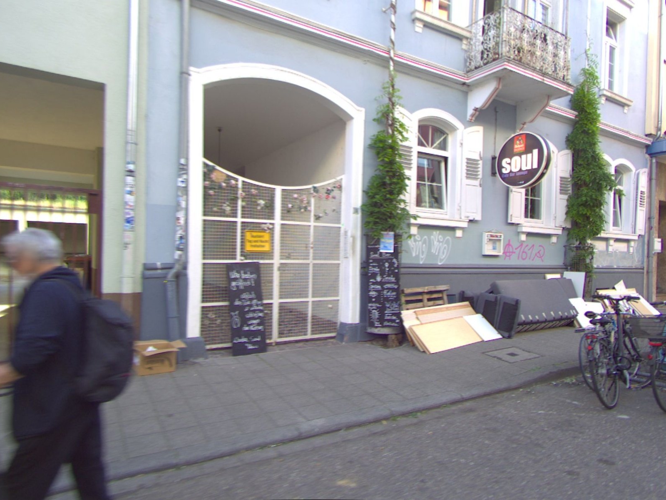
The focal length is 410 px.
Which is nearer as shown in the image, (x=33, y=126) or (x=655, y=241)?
(x=33, y=126)

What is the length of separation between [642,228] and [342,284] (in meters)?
9.93

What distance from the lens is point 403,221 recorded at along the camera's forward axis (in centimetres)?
707

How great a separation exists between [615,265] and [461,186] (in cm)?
609

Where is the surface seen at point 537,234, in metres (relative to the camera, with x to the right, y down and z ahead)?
(4.51, -0.33, 9.25)

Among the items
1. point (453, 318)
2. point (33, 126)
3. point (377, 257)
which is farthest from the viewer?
point (33, 126)

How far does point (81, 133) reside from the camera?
26.2ft

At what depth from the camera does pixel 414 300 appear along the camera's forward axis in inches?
277

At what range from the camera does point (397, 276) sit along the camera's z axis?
22.4ft

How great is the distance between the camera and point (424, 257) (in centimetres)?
747

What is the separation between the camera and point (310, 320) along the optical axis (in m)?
6.64

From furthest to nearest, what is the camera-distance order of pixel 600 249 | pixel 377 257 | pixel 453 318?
pixel 600 249, pixel 453 318, pixel 377 257

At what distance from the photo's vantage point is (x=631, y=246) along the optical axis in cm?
1160

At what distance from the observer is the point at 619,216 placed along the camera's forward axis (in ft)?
37.7

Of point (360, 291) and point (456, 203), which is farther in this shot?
point (456, 203)

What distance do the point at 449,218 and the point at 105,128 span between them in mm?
5672

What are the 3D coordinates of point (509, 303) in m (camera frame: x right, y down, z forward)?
(2.97, 0.87, 7.03)

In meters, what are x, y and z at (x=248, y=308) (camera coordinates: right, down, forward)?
(-1.19, 0.79, 5.69)

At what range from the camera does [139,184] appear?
16.1ft

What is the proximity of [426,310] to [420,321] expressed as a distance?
0.38 meters

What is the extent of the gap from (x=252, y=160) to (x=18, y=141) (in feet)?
16.4

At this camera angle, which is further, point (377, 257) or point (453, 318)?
point (453, 318)

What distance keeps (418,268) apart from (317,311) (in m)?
1.95
